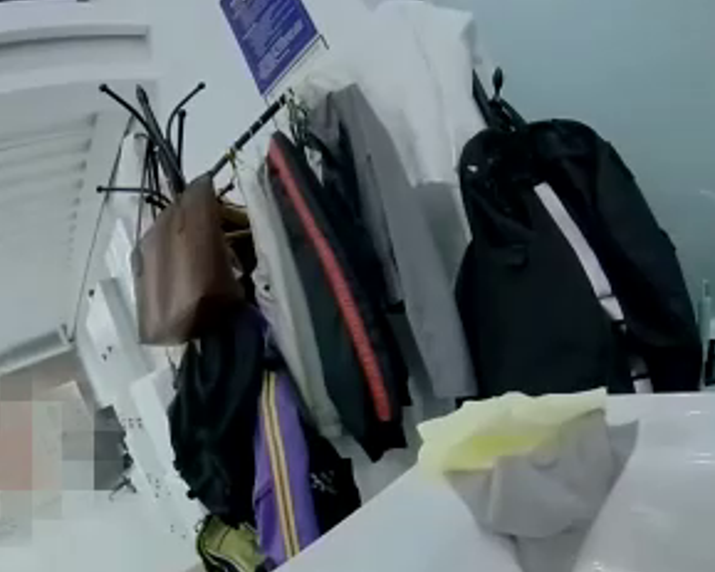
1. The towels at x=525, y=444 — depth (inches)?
~12 inches.
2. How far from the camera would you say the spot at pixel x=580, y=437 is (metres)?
~0.31 metres.
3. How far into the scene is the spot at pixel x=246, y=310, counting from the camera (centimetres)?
~78 centimetres.
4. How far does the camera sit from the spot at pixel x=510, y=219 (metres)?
~0.56 metres.
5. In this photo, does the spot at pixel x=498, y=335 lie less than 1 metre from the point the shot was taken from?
Yes.
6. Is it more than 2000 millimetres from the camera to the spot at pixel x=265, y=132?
No.
